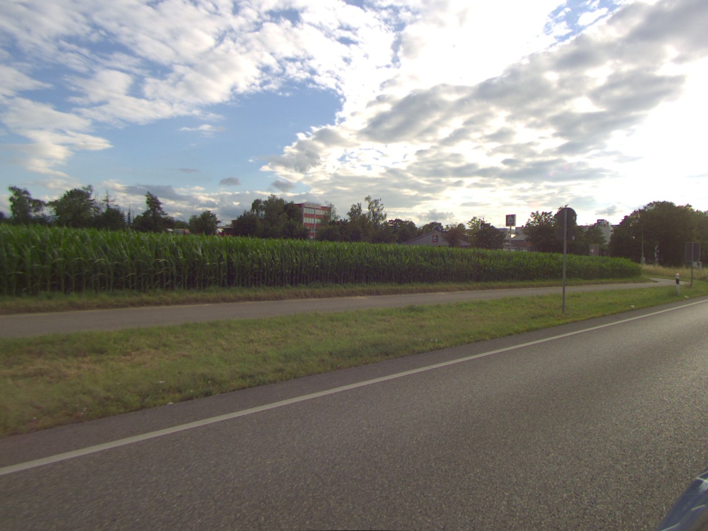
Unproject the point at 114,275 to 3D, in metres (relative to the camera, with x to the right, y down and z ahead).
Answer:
(-7.86, 0.33, 14.48)

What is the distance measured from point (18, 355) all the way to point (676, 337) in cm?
1194

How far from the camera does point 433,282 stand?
2324 cm

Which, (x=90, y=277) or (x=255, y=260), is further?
(x=255, y=260)

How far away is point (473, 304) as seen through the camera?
50.1ft

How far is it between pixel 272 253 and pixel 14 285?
7808 mm

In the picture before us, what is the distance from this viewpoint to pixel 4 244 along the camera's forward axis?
37.3 feet

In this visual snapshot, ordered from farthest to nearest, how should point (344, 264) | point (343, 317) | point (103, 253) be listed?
point (344, 264) > point (103, 253) > point (343, 317)

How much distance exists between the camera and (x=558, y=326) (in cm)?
1029

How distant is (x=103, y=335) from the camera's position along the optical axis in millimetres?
8023

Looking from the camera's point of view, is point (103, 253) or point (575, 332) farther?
point (103, 253)

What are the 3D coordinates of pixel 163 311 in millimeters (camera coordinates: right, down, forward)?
(-4925, 1154, 11421)

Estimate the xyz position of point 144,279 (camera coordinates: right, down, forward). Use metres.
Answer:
(-6.53, 0.42, 13.76)

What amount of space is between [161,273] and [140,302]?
182 cm

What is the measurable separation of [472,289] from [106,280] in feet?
52.1

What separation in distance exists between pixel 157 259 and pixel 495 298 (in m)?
12.1

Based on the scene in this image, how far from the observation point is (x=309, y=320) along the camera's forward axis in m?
10.8

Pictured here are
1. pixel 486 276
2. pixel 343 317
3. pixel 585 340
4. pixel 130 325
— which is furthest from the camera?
pixel 486 276

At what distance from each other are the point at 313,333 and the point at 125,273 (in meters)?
7.26

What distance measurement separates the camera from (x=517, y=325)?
1001cm

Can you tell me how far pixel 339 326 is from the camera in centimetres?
1046

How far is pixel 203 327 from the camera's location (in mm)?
9352

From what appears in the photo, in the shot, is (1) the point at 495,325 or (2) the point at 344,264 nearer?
(1) the point at 495,325
